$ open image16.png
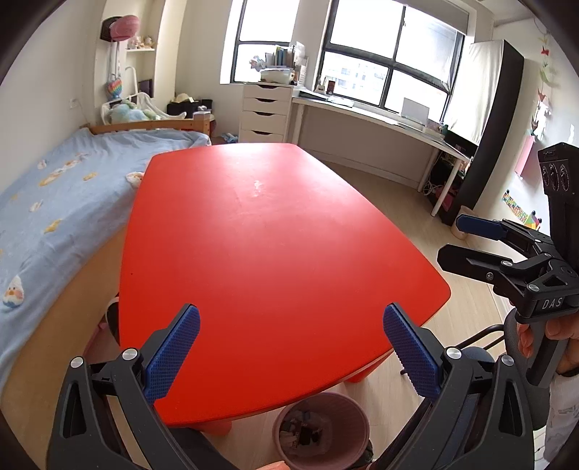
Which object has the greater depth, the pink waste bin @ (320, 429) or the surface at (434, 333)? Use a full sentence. Of the pink waste bin @ (320, 429) and the surface at (434, 333), the more distant from the viewpoint is the surface at (434, 333).
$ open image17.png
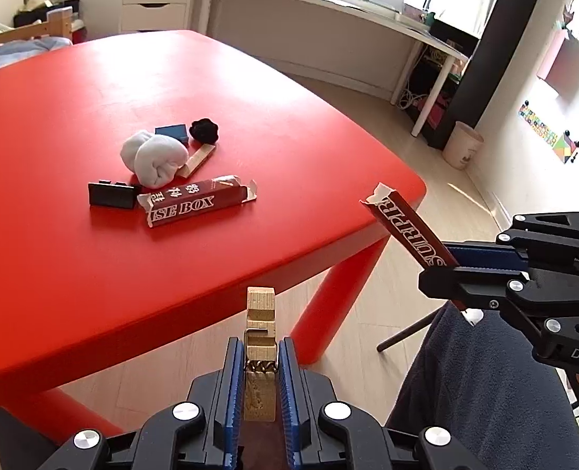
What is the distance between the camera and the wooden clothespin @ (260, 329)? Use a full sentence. The wooden clothespin @ (260, 329) appears at a camera distance of 12.3 cm.
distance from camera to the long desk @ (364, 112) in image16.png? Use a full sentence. The range from the camera to the long desk @ (364, 112) in image16.png is 133.9 cm.
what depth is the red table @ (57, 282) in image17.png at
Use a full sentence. Seen from the camera, the red table @ (57, 282) in image17.png lies at a depth of 17.0 cm.
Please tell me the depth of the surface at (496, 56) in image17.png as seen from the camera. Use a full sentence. The distance from the camera to the surface at (496, 56) in image17.png is 126.8 cm.
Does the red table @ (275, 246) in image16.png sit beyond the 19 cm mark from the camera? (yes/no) yes
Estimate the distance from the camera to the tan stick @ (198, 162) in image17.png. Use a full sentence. The camera is separated from the tan stick @ (198, 162) in image17.png by 28.1 cm.
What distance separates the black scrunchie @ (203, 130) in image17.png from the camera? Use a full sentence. The black scrunchie @ (203, 130) in image17.png appears at a camera distance of 30.1 cm.
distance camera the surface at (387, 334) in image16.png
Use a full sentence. The surface at (387, 334) in image16.png has a depth from the camera of 10.1 cm.
